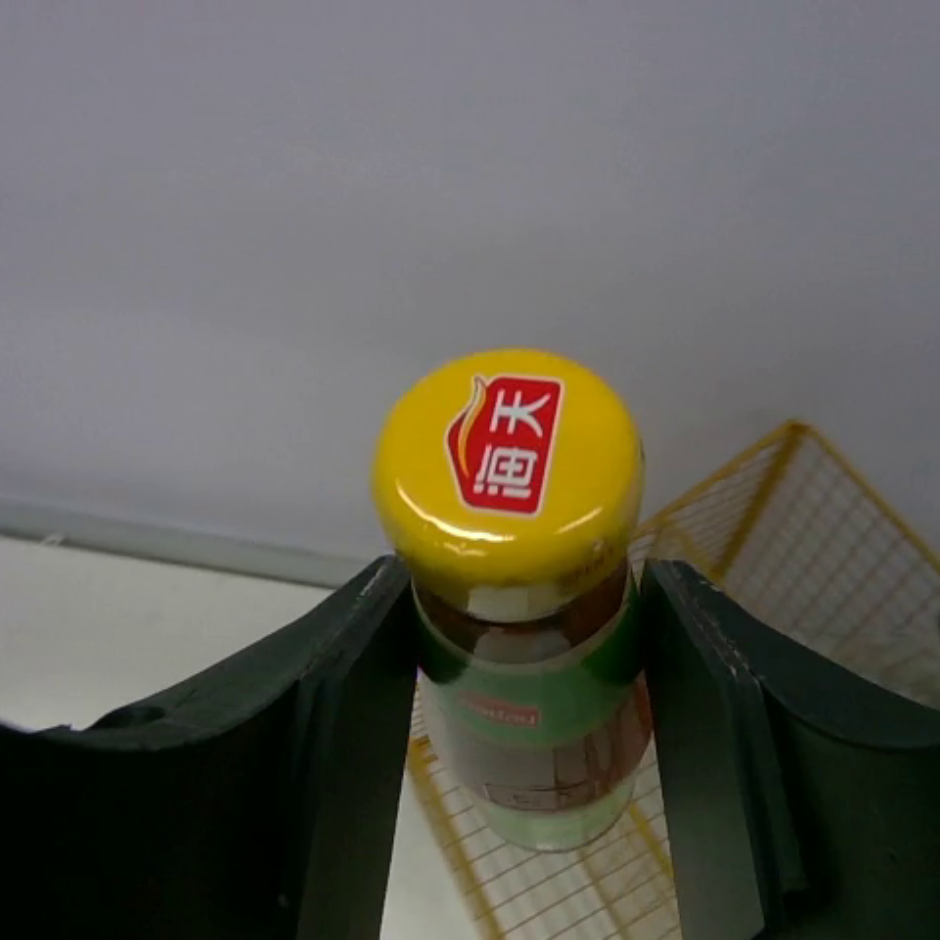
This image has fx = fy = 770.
How far is it from the basket located at <786, 527> over to the bottle located at <508, 455>? Use inches. Answer: About 16 inches.
the bottle vs the basket, which is further away Answer: Farther: the basket
would the bottle be more than 2 inches across Answer: No.
